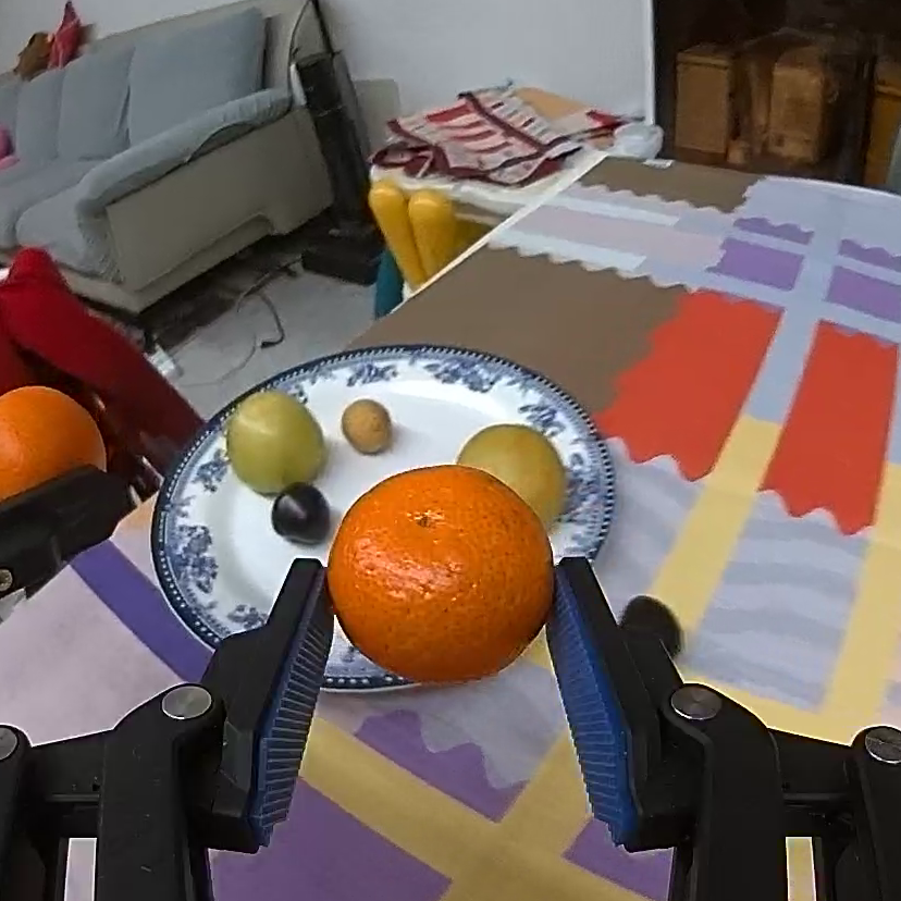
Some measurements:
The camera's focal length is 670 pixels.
If each object's y is its pixel distance from the top edge of the image, which is nearer zero, the orange at x=437, y=567 or the small tan fruit at x=365, y=424?
a. the orange
b. the small tan fruit
Answer: b. the small tan fruit
Counting pixel rows from the top of the image, which of the small tan fruit at x=365, y=424 or the orange at x=437, y=567 has the higher row index?
a. the orange
b. the small tan fruit
Answer: a. the orange
If a ripple spread out evenly in all directions from the camera, which object would it pass first, the small tan fruit at x=365, y=424 or the orange at x=437, y=567?
a. the small tan fruit
b. the orange
Answer: b. the orange
Suppose a sound pulse were emitted from the camera. Which would it hit sooner, the small tan fruit at x=365, y=424 or the orange at x=437, y=567?
a. the small tan fruit
b. the orange
Answer: b. the orange
